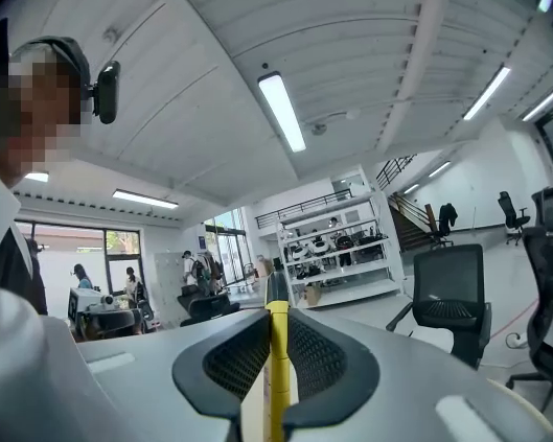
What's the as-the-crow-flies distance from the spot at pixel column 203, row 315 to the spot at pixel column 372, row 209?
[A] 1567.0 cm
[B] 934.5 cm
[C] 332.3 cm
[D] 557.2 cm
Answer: C
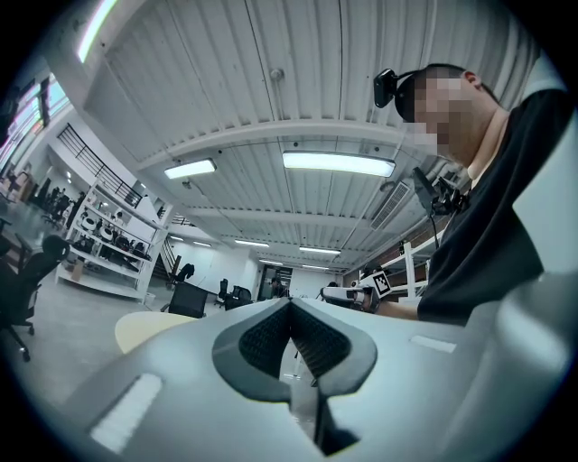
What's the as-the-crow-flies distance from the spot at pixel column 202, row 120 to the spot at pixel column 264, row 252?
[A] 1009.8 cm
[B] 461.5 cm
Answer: B
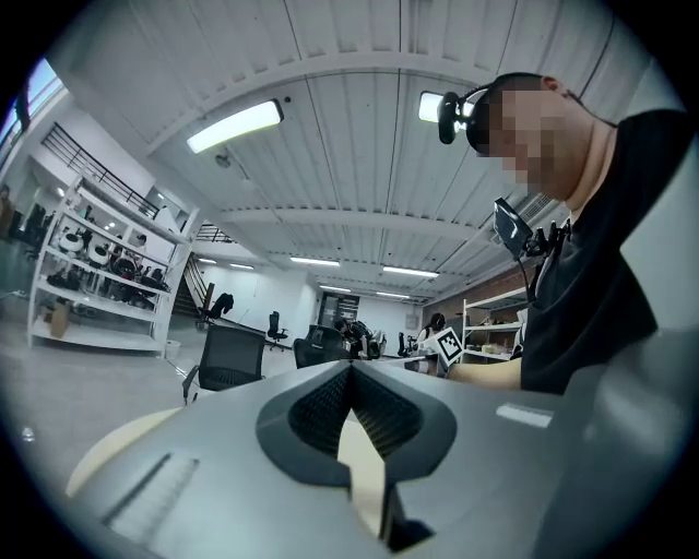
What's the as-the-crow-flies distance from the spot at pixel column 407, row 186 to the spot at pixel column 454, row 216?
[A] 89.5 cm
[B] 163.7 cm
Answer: A
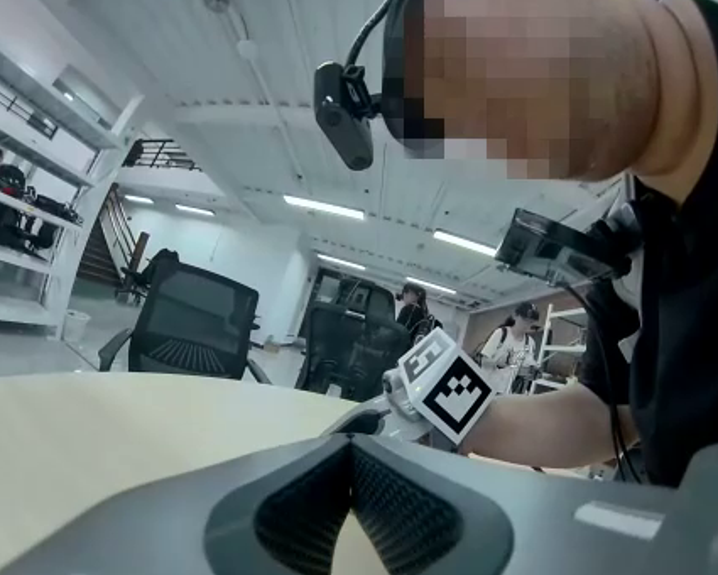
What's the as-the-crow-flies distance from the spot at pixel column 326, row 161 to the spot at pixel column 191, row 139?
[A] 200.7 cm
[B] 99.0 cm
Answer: A
